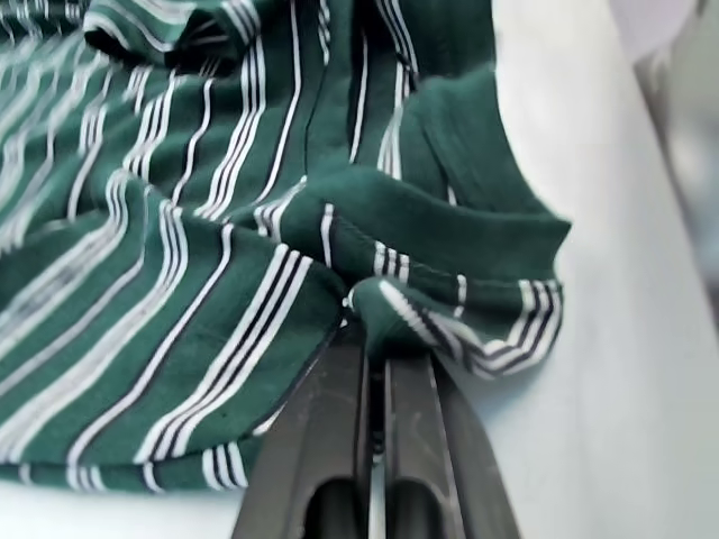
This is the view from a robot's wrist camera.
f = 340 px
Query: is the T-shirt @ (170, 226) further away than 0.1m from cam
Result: Yes.
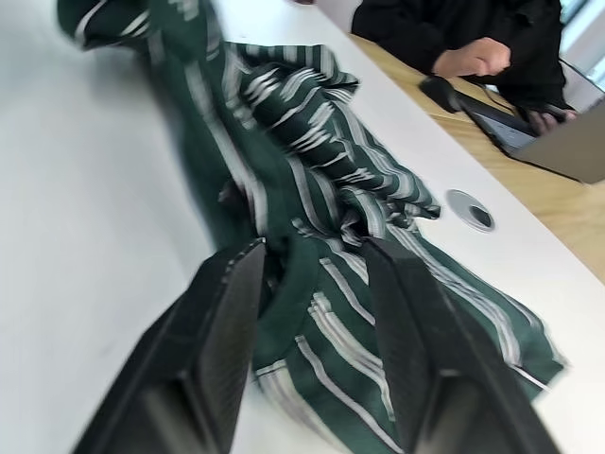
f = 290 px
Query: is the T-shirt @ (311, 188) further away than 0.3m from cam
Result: No.
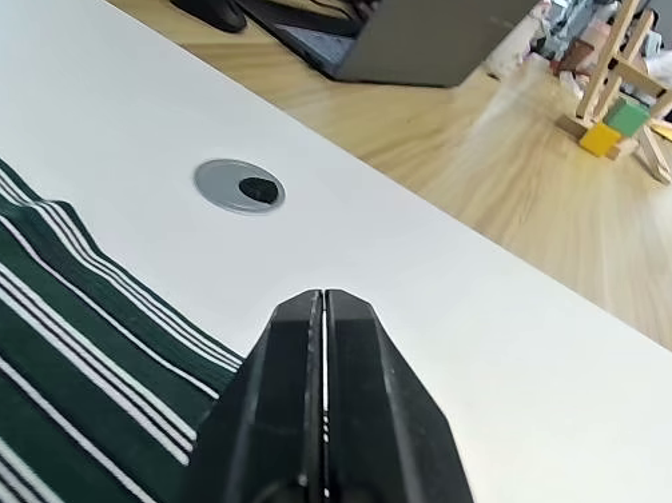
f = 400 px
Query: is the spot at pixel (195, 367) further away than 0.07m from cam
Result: Yes.
